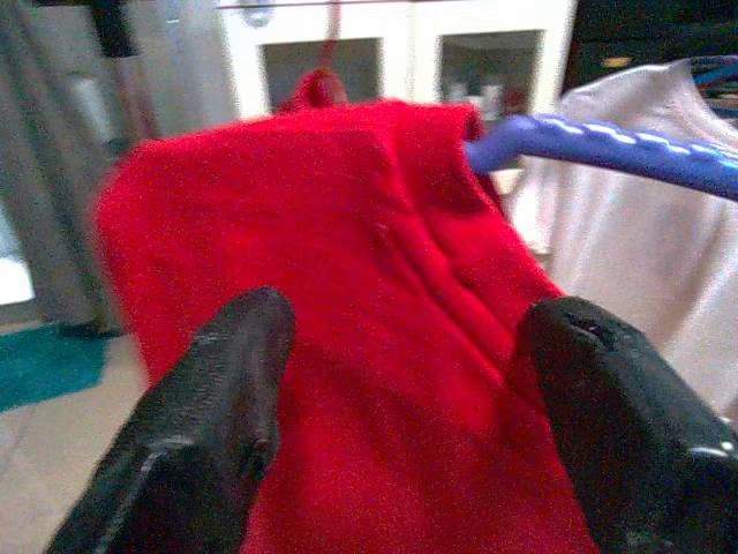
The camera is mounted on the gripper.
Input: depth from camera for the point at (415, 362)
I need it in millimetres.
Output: The camera is 113 mm from the point at (415, 362).
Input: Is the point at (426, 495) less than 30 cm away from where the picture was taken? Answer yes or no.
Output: yes
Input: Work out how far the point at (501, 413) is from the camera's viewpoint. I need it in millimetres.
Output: That's 107 mm.
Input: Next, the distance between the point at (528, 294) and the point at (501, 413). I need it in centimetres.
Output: approx 2.8 cm
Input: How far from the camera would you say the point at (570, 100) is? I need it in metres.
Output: About 0.521 m.
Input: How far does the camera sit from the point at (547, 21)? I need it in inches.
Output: 37.8 in from the camera.
